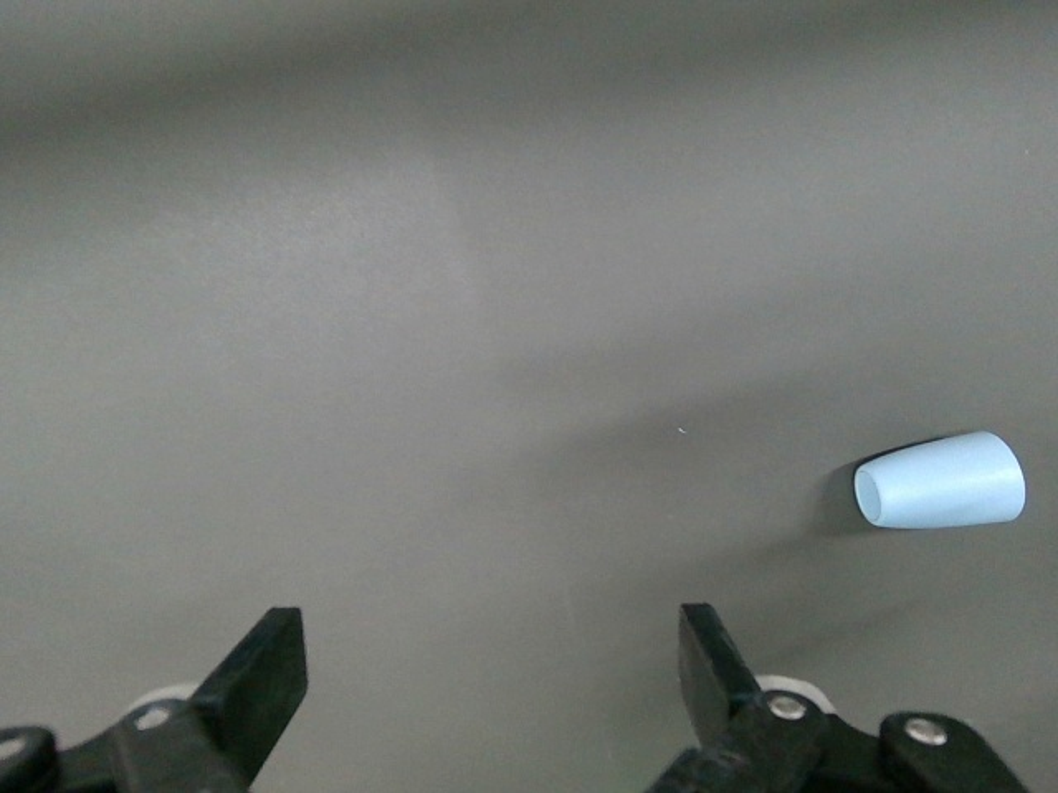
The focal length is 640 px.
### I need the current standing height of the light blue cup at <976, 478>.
about 0.074 m

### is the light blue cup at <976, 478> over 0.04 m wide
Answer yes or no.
yes

